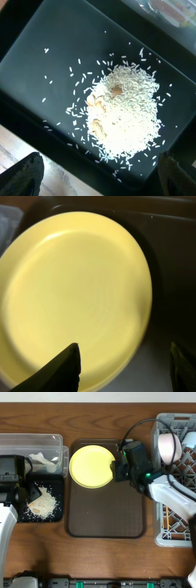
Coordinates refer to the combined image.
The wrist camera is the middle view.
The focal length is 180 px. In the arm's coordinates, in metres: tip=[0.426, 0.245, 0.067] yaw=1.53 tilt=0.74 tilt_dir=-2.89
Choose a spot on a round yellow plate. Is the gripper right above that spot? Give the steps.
Round yellow plate: pixel (69, 288)
Spot straight below the gripper: (141, 352)
Error right in the image ≈ -0.077 m
Error up in the image ≈ 0.065 m
Image right, in the arm's axes = (cos(yaw), sin(yaw)) = (cos(1.53), sin(1.53)) = (0.041, 0.999)
Image up, in the arm's axes = (-sin(yaw), cos(yaw)) = (-0.999, 0.041)
Move = error right × image right + error up × image up = -0.077 × (0.041, 0.999) + 0.065 × (-0.999, 0.041) = (-0.068, -0.074) m
Target = tip + move = (0.426, 0.245) + (-0.068, -0.074) = (0.358, 0.171) m
Distance to move = √((-0.068)² + (-0.074)²) = 0.100 m
Lined up (within 0.02 m)? 0.100 ≥ 0.02, so no
